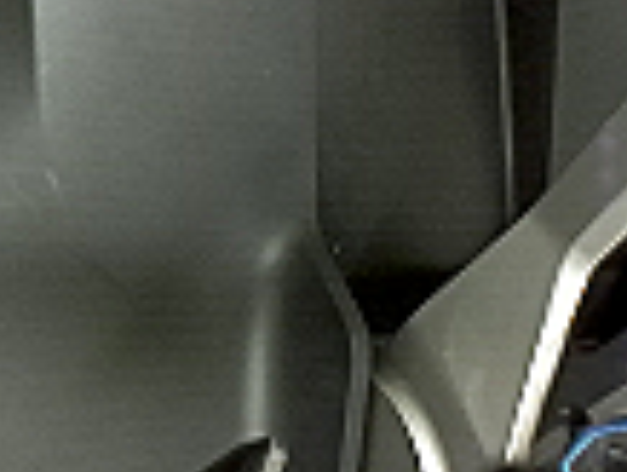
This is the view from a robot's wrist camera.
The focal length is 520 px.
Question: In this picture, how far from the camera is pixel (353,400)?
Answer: 9.0 in.

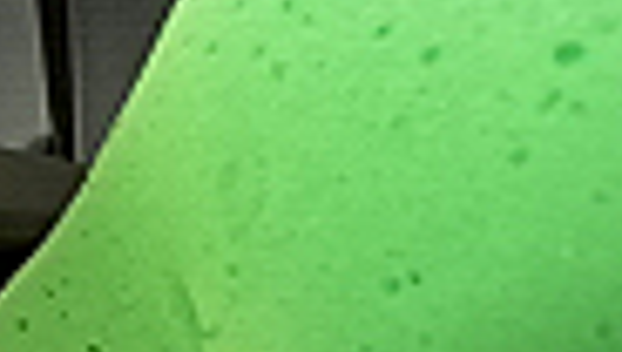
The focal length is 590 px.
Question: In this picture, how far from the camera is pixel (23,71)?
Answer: 18.4 in.

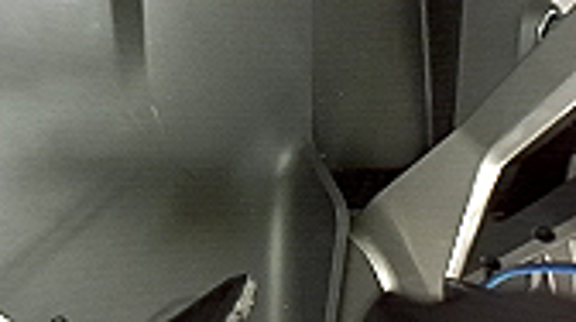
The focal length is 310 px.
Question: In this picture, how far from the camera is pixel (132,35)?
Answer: 7.0 in.

